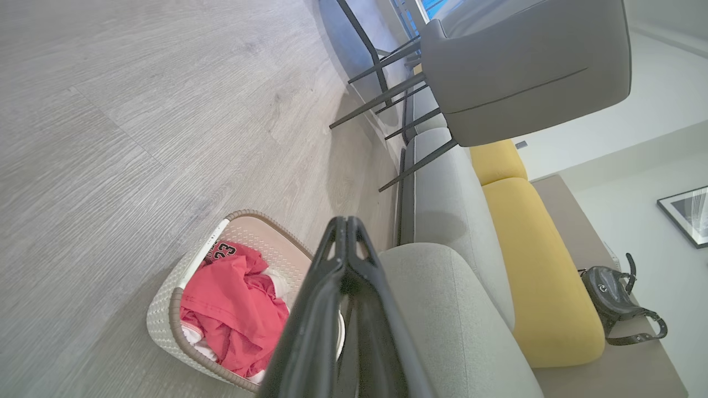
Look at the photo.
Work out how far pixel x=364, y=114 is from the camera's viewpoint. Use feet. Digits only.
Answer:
5
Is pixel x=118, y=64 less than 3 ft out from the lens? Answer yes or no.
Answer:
yes
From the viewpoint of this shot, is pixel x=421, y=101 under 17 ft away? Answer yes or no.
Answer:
yes
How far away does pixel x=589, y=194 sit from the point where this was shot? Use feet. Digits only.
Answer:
8
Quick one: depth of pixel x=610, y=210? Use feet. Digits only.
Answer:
7
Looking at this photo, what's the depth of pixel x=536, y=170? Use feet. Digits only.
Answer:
8
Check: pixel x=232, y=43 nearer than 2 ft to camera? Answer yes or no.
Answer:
no
